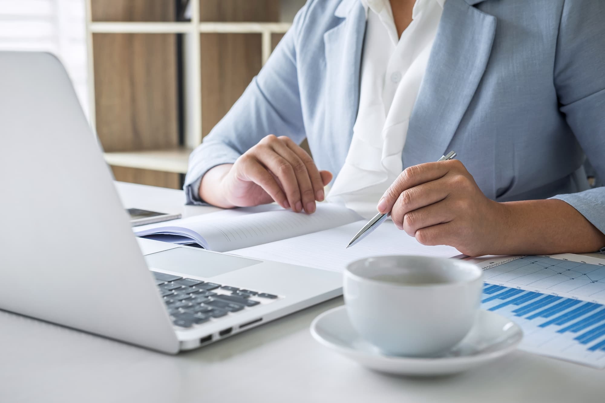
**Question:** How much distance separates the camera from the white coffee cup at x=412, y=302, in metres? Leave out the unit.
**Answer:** 0.656

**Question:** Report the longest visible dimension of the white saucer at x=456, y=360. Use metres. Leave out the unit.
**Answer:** 0.147

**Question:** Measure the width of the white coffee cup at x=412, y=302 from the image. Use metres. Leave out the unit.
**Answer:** 0.094

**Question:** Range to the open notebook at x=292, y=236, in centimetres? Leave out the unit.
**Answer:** 110.2

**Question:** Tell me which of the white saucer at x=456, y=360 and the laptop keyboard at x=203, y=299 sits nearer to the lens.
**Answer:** white saucer

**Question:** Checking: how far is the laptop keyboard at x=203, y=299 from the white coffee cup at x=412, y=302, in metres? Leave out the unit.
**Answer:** 0.205

